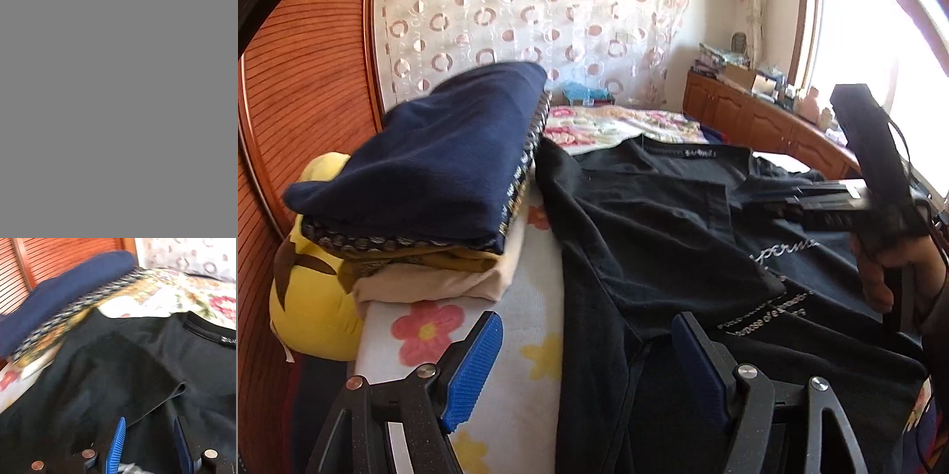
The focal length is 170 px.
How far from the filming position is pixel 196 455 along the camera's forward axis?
62 millimetres

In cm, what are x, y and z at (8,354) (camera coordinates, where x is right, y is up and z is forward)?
(-17.7, 0.8, 23.8)

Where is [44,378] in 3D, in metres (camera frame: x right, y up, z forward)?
(-0.113, -0.031, 0.245)

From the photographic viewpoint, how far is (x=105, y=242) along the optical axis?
1.006 metres

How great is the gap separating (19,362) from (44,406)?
0.320ft

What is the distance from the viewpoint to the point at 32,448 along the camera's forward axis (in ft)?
0.560

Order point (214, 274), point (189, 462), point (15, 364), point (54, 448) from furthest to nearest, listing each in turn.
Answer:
point (214, 274), point (15, 364), point (54, 448), point (189, 462)

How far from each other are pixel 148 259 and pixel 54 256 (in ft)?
4.902

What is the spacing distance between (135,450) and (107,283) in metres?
0.285

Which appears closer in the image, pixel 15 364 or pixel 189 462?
pixel 189 462

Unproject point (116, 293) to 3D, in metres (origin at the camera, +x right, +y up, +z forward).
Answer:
(-0.007, 0.124, 0.332)

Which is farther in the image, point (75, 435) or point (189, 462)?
point (75, 435)

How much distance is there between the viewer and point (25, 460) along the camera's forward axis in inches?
6.25

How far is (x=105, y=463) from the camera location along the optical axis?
0.065m

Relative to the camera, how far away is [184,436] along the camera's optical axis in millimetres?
77

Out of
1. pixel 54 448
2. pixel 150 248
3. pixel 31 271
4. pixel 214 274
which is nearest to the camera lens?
pixel 54 448

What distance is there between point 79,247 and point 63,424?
40.51 inches

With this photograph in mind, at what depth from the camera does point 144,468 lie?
0.127m

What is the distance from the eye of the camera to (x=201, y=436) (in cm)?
13.1

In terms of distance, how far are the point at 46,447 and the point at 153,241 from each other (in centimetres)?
218.7

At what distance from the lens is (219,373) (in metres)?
0.188

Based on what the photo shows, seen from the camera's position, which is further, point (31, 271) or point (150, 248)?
point (150, 248)

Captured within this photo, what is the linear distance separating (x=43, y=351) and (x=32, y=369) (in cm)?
3.6
